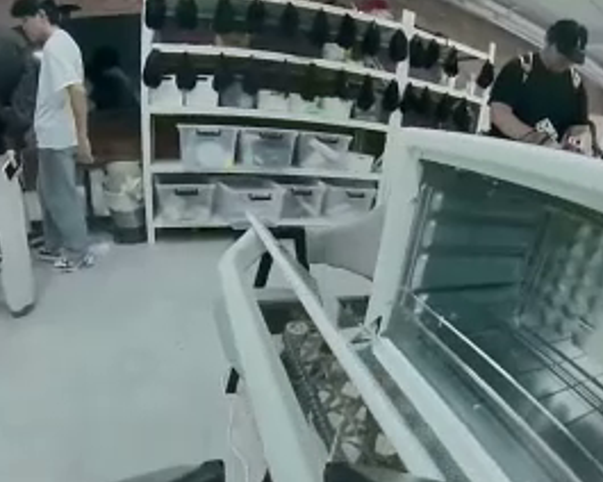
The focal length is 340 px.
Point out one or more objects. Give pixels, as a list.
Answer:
- wire rack [560, 392]

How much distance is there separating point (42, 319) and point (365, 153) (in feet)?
9.360

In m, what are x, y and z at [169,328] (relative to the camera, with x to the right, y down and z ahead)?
(-0.678, 0.438, 1.643)

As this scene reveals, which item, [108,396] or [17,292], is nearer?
[108,396]

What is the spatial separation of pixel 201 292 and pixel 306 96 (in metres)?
1.768

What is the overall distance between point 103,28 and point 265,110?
139.0 cm

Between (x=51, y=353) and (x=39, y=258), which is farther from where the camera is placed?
(x=39, y=258)

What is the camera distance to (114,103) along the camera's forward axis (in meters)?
2.440

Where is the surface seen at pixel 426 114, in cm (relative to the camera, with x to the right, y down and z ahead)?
(118.0, -121.2, 319.9)

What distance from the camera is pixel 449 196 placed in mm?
374

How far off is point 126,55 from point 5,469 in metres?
2.713

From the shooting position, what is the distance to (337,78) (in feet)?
9.133

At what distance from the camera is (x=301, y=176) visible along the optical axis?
3039 mm

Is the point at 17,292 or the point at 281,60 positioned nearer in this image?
the point at 17,292

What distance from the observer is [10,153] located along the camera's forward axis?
4.504 ft

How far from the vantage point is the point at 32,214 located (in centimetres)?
281.3

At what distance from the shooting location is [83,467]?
821 millimetres

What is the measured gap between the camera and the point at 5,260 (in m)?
1.429
